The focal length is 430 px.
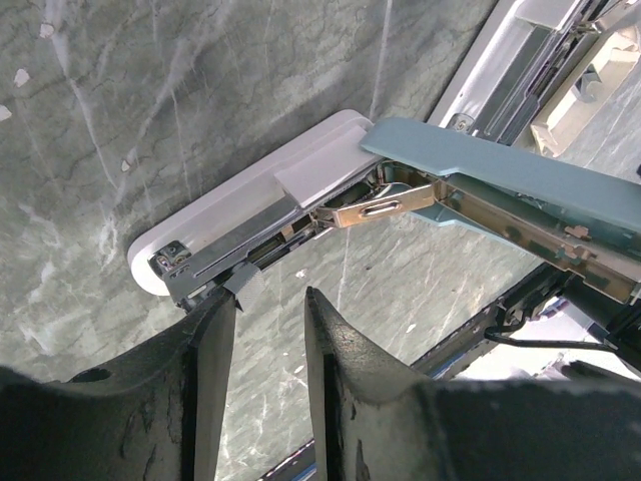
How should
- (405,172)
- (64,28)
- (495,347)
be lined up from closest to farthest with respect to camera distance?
(64,28) < (405,172) < (495,347)

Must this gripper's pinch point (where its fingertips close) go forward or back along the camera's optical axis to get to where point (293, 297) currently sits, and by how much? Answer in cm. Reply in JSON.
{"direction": "forward", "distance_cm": 8.2}

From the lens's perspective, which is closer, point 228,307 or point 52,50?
point 52,50

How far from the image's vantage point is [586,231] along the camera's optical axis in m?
0.125

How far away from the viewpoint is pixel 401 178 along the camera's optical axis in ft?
0.502

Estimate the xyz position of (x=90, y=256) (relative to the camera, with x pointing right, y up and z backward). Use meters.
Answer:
(-0.080, -0.005, -0.144)

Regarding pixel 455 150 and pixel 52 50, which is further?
pixel 455 150

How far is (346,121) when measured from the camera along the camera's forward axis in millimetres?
160

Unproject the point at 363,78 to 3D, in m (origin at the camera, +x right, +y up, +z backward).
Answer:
(0.016, 0.061, -0.165)

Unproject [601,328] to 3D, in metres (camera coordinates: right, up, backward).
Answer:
(0.289, -0.091, -0.467)

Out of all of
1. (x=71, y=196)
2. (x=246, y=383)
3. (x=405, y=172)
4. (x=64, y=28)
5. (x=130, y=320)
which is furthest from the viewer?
(x=246, y=383)

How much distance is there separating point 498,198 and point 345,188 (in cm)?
4.8

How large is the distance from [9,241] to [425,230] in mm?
211

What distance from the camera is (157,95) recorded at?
0.407 ft

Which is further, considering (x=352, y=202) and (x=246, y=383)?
(x=246, y=383)

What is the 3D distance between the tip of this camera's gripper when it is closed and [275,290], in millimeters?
69

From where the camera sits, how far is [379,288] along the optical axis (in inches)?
10.92

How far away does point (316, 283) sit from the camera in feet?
0.767

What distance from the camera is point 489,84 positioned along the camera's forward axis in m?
0.185

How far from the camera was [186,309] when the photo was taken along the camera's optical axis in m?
0.141

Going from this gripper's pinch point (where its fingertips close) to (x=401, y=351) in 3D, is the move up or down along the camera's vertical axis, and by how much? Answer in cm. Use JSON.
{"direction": "down", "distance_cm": 7.5}

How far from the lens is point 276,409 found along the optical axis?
30.8cm

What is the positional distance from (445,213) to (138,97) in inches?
4.22

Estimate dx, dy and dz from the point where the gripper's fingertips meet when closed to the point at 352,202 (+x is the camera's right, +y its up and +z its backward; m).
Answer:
(0.029, 0.031, -0.005)

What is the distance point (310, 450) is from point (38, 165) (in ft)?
1.198

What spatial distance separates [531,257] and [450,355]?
125mm

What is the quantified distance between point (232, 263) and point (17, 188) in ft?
0.221
